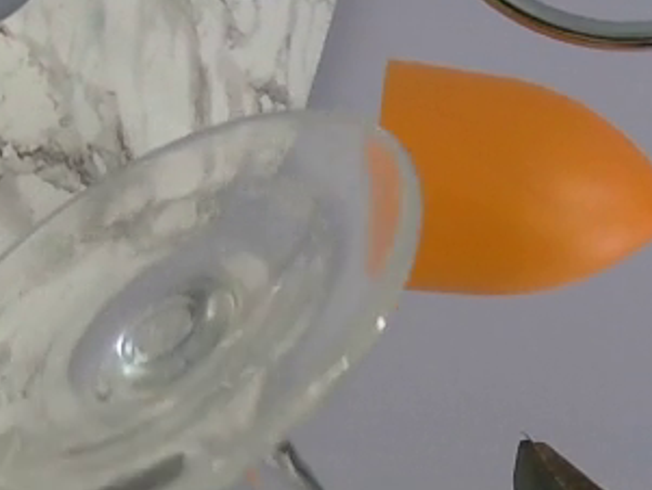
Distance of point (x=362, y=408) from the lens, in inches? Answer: 29.6 inches
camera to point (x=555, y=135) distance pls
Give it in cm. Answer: 28.9 centimeters
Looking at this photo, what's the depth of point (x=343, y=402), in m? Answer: 0.757 meters
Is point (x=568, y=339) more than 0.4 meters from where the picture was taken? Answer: yep
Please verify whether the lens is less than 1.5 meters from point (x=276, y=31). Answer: yep
